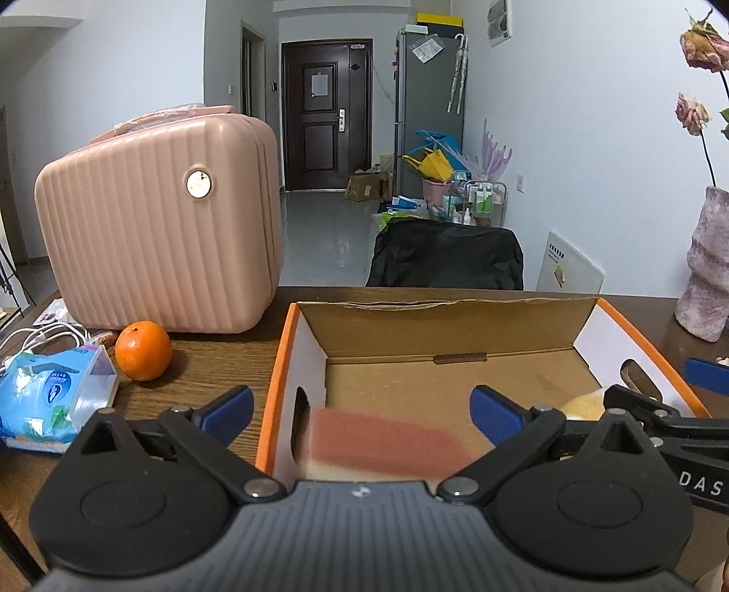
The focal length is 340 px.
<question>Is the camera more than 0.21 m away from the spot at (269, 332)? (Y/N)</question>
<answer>Y</answer>
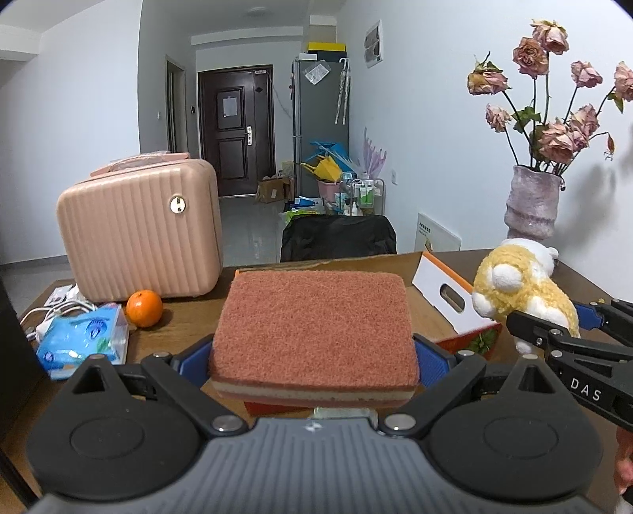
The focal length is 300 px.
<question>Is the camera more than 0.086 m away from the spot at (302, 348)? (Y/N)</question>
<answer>Y</answer>
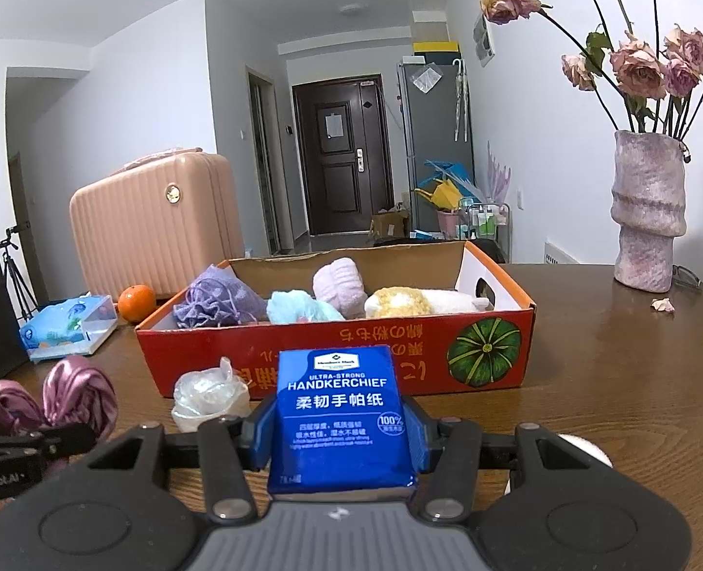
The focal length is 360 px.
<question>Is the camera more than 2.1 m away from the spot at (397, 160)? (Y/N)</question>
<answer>Y</answer>
